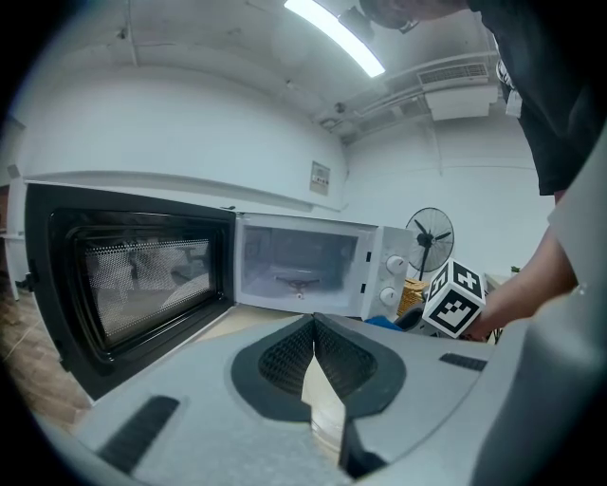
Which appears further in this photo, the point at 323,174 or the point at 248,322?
the point at 323,174

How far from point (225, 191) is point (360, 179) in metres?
2.37

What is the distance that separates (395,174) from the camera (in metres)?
2.06

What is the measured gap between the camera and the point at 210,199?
5.149 ft

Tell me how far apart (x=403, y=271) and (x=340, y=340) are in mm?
296

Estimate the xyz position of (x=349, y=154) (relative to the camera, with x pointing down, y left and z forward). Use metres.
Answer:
(-1.951, -0.895, 2.770)

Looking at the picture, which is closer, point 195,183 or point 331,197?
point 195,183

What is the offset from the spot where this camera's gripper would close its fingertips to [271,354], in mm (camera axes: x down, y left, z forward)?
(2, 26, -50)

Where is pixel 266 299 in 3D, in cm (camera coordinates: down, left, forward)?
(14.5, 10.9, 34.9)

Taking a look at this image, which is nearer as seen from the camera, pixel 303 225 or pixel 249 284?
pixel 303 225

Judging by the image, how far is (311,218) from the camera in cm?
31.8

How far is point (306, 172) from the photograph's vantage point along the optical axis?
7.526 feet

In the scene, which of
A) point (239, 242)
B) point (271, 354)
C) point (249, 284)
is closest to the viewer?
point (271, 354)

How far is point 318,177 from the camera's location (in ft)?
8.07

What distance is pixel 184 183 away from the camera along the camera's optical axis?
4.389 feet

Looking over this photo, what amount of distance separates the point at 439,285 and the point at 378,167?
278.1 cm

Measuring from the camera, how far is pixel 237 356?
0.166 ft

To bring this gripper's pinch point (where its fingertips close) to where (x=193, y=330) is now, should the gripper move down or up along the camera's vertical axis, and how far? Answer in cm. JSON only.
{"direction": "down", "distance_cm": 11.2}

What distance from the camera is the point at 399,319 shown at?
0.26m

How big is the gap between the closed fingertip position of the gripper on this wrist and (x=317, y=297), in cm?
31.2

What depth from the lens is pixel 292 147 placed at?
6.684 feet

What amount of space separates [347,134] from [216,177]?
2.62 metres

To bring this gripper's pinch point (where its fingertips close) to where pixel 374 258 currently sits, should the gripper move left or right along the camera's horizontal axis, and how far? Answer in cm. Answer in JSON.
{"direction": "right", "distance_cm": 14.4}

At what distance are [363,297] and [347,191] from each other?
2854 mm

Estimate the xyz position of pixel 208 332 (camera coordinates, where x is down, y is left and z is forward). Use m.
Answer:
(0.187, 0.210, 0.236)

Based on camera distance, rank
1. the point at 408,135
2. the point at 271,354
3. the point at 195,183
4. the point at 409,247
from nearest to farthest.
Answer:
the point at 271,354 → the point at 409,247 → the point at 195,183 → the point at 408,135

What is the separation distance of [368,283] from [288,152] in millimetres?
2331
